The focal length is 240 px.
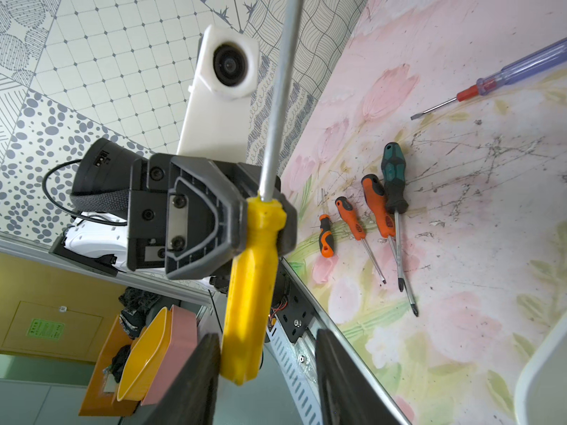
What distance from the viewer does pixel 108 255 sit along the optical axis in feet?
1.29

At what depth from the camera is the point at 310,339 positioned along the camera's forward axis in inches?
15.93

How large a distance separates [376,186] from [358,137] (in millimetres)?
154

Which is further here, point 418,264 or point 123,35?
point 123,35

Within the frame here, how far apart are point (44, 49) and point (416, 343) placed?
812mm

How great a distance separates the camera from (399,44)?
0.49 metres

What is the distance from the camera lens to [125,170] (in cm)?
18.9

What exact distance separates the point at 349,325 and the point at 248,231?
1.082 ft

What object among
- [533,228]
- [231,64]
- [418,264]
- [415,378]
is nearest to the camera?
[231,64]

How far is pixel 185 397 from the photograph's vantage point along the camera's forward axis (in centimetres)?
6.2

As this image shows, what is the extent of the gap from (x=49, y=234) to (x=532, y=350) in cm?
87.4

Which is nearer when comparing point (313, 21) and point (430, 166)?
point (430, 166)

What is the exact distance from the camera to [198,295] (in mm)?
757

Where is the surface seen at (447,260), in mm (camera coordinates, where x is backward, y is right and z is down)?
(-291, 187, 51)

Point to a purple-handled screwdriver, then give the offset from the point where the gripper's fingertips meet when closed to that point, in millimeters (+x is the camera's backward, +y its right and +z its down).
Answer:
(531, 63), offset (-185, 278, -202)

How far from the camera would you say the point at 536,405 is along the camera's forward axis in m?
0.17

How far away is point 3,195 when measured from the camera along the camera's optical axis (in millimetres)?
500

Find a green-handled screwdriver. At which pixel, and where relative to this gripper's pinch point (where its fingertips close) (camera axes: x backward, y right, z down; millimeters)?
(393, 176), offset (-261, 164, -97)

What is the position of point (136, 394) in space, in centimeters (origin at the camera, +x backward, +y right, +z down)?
(-66.6, -42.7, 49.0)
